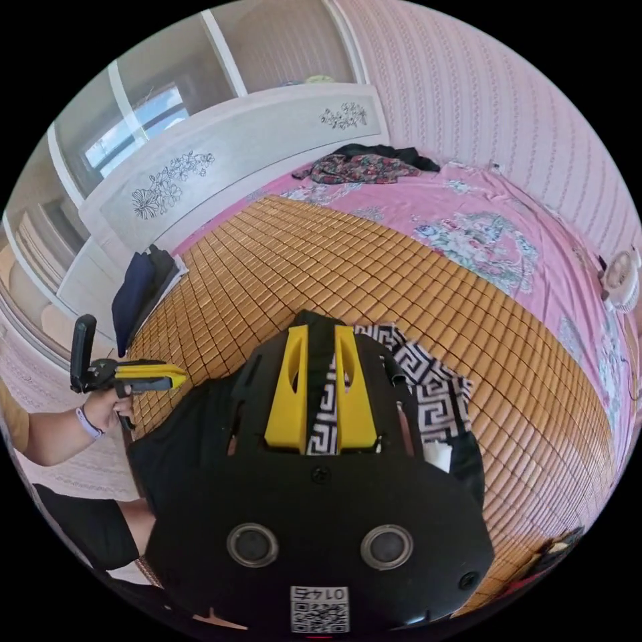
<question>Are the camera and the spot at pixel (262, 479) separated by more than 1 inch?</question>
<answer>yep</answer>
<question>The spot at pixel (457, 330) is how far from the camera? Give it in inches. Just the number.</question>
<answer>11.3</answer>
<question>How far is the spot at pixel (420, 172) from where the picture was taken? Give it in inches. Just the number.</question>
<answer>26.9</answer>
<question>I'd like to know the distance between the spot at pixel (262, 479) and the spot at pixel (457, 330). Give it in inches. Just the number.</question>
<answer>14.2</answer>
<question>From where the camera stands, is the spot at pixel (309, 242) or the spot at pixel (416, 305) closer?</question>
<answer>spot at pixel (416, 305)</answer>
